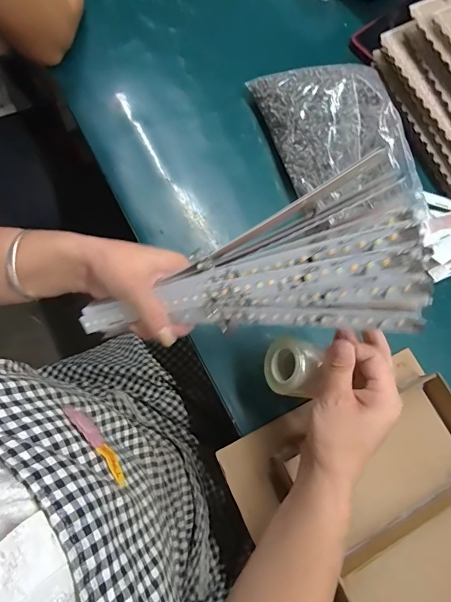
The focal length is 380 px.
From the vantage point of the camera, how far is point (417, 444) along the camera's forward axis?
1.464 feet

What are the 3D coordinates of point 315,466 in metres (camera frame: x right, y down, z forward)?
(0.072, 0.133, 0.307)

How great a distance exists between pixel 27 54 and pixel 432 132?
0.53 m

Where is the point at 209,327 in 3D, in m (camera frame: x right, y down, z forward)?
(-0.021, 0.034, 0.488)

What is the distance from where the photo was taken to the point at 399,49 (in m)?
0.51

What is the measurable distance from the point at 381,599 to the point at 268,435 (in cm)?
20.9

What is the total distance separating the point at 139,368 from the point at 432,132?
0.50 m

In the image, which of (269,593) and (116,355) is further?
(116,355)

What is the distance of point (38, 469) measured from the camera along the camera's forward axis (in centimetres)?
21.4

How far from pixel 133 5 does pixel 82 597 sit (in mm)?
685

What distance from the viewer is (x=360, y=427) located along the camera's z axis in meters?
0.30

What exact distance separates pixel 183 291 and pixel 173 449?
0.22 metres

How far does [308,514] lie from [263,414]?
162 millimetres

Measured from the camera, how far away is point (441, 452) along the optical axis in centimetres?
43.4

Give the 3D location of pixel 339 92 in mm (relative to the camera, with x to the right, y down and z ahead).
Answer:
(138, -254, 467)

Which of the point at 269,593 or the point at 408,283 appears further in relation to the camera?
the point at 269,593

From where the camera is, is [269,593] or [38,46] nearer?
[269,593]

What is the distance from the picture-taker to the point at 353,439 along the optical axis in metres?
0.30

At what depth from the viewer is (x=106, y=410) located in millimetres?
335

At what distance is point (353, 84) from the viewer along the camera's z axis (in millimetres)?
472

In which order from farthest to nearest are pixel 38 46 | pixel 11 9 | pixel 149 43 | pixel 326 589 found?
pixel 149 43 > pixel 38 46 > pixel 11 9 > pixel 326 589

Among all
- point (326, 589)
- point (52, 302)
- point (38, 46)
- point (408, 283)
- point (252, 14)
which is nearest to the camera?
point (408, 283)

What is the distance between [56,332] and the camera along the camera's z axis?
1136 millimetres
